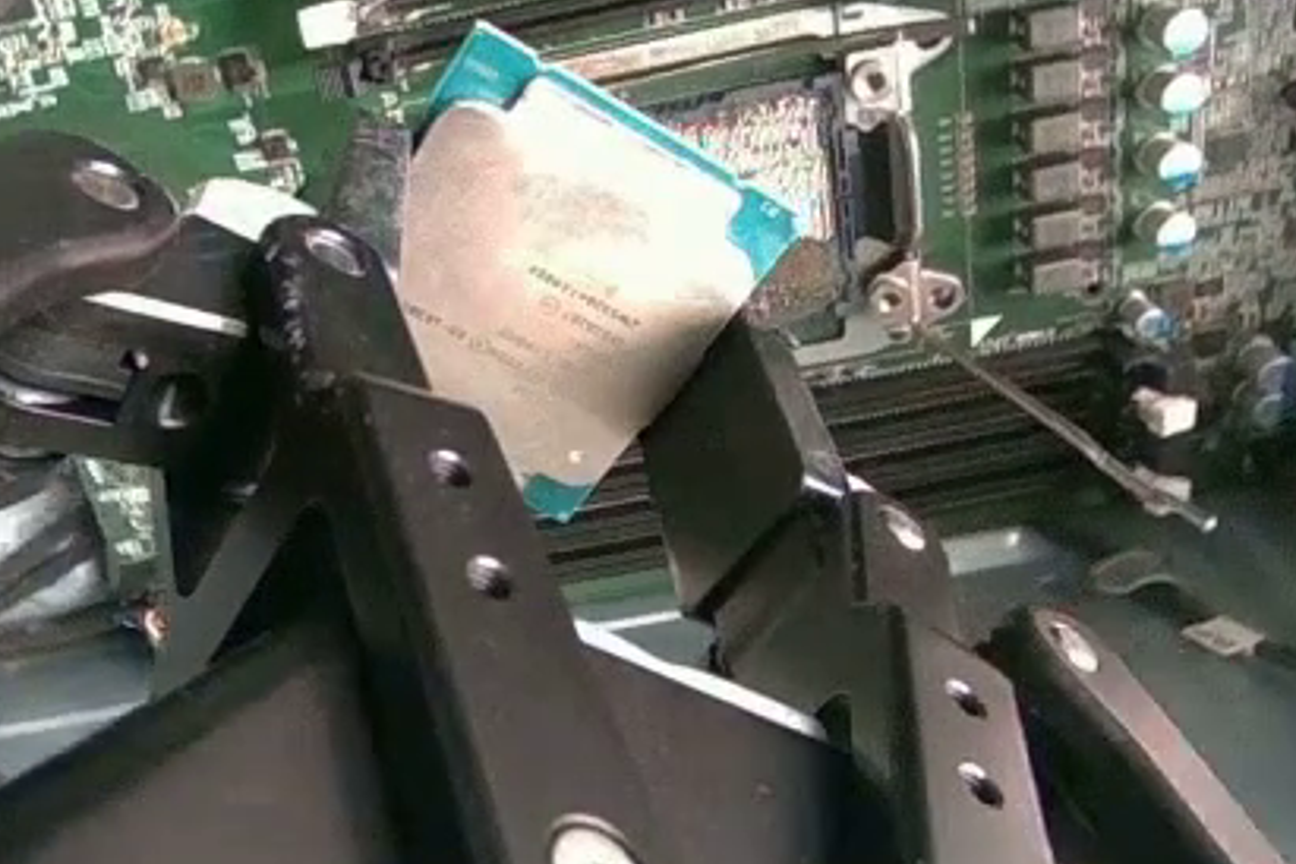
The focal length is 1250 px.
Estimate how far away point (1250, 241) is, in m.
0.260
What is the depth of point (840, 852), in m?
0.082
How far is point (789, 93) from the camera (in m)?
0.241
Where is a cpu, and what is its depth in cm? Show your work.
Location: (584, 269)
Opposite edges: (410, 156), (685, 377)
Size in the image = √((685 − 410)² + (377 − 156)²) = 353 px
Actual size ≈ 4.1 cm
Depth = focal length × actual size ÷ size in the image = 1250 × 4.1 ÷ 353 = 14.5 cm
